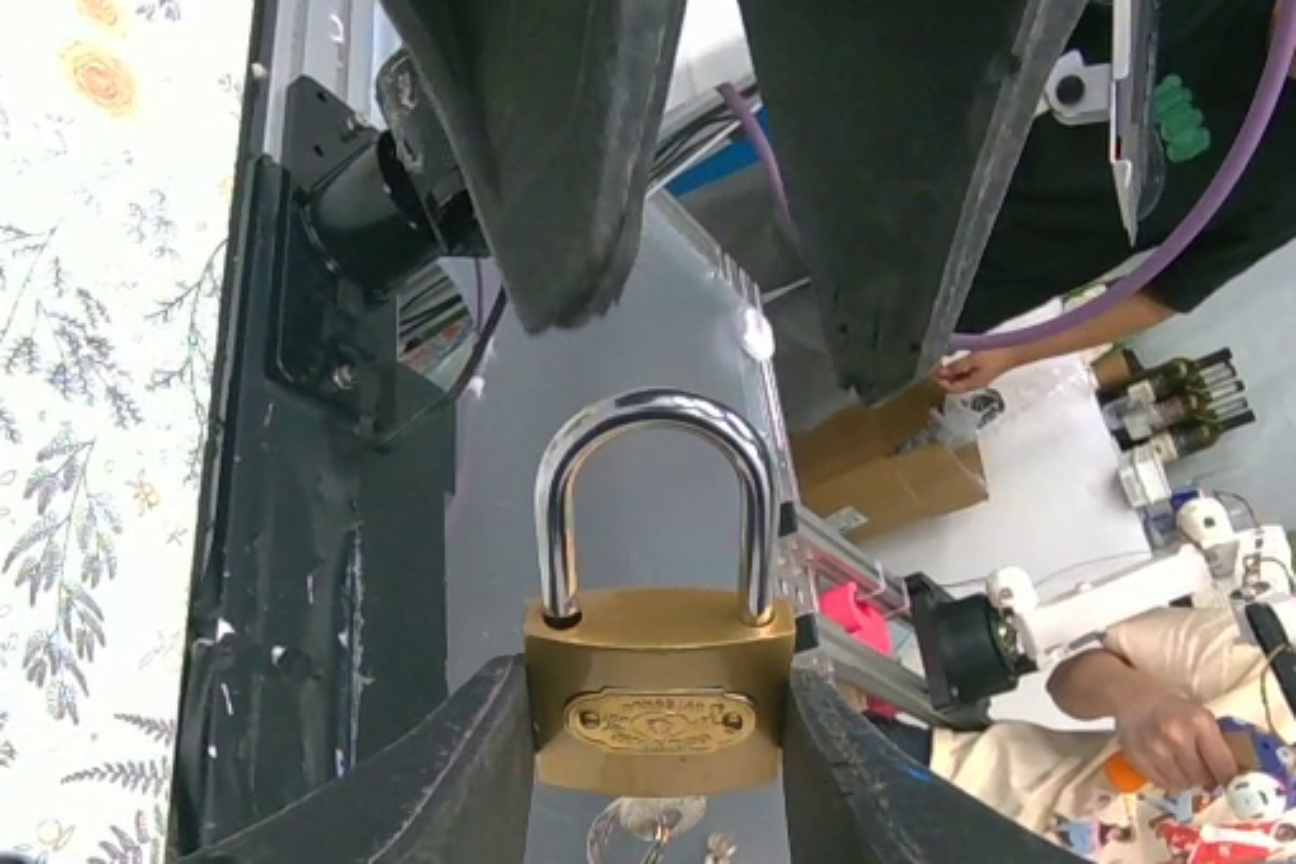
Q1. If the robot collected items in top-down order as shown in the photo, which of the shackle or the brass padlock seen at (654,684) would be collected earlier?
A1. The shackle.

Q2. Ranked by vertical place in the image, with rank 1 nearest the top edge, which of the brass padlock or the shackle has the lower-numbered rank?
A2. The shackle.

